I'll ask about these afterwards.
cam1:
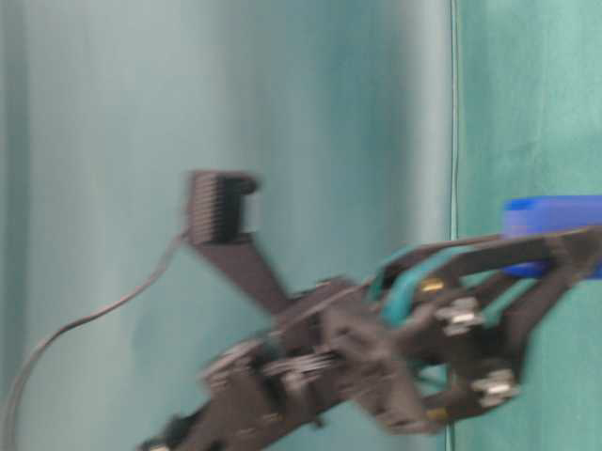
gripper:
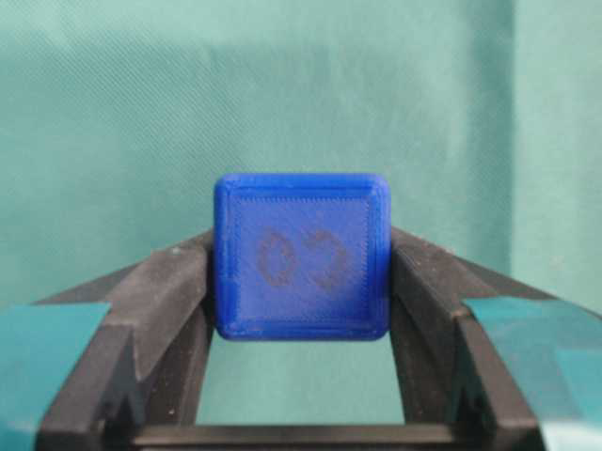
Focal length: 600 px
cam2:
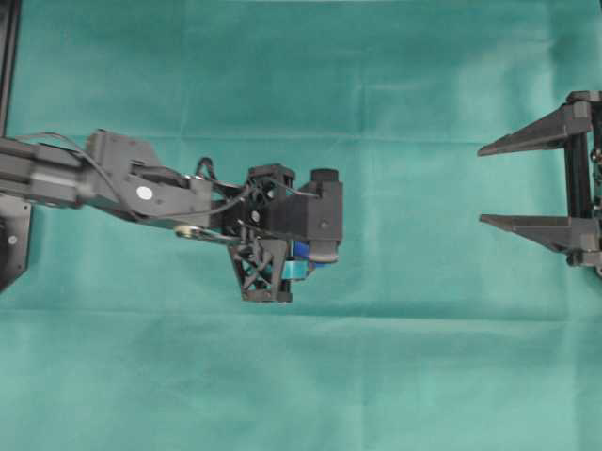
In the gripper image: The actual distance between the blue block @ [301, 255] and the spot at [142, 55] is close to 111 mm.
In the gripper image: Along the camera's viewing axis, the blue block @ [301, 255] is 132 mm out.
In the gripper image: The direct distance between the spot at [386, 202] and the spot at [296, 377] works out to 98 mm.
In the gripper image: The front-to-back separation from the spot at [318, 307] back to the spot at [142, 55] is 73 mm.
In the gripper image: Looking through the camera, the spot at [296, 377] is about 210 mm away.
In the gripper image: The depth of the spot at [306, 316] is 132 mm.
